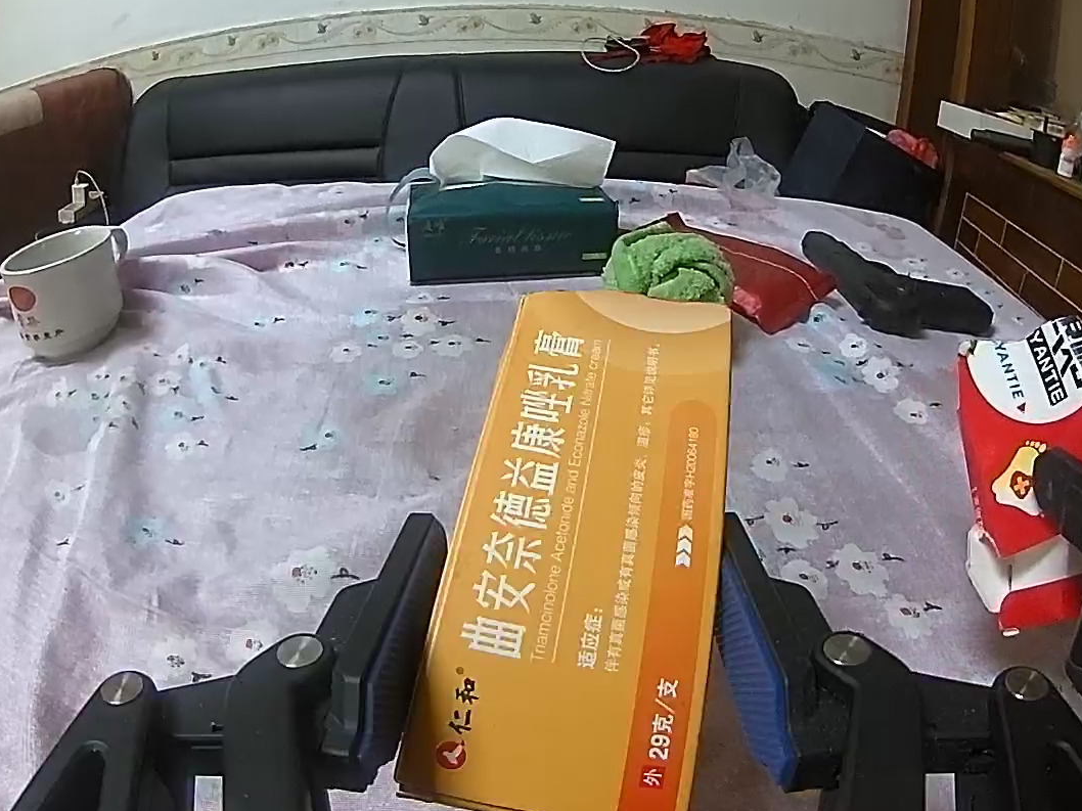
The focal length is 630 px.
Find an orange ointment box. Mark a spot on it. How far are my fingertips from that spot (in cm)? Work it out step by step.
Where the fingertips would meet: pixel (574, 530), depth ≈ 13.1 cm
Orange ointment box: pixel (579, 555), depth ≈ 10.1 cm
Ahead = object depth - fingertip depth = 10.1 - 13.1 = -3.0 cm
Right of the fingertips ≈ 0.1 cm
Down from the fingertips ≈ -0.4 cm
Distance = sqrt(ahead^2 + right^2 + down^2) = sqrt((-3.0)^2 + 0.1^2 + (-0.4)^2) = 3.0 cm
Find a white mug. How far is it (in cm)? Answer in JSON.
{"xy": [64, 289], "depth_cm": 28.4}
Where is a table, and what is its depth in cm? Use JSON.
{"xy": [68, 504], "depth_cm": 20.2}
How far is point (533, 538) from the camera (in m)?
0.102
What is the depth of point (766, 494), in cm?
25.0
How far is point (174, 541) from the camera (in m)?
0.199
